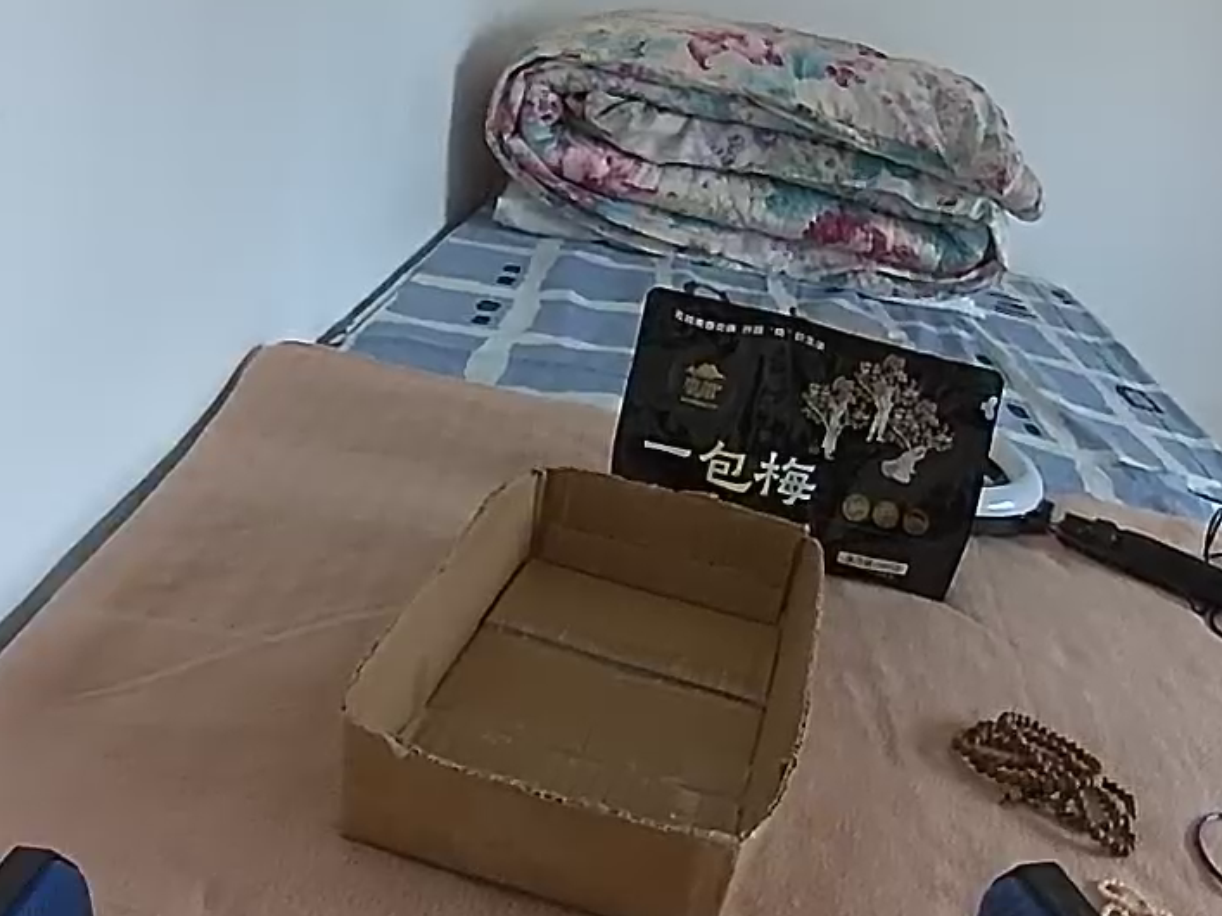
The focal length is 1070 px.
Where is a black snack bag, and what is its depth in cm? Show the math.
Position in the image: (861, 439)
Edge pixels: (625, 396), (981, 487)
Apparent size = √((981 − 625)² + (487 − 396)²) = 367 px
True size ≈ 23.5 cm
Distance = focal length × true size ÷ apparent size = 1070 × 23.5 ÷ 367 = 68.5 cm
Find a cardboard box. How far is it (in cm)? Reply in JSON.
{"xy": [583, 712], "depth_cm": 51.0}
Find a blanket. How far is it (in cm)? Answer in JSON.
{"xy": [756, 144], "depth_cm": 129.1}
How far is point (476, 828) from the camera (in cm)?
39.4
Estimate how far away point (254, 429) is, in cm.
72.4
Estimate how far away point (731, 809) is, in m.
0.46
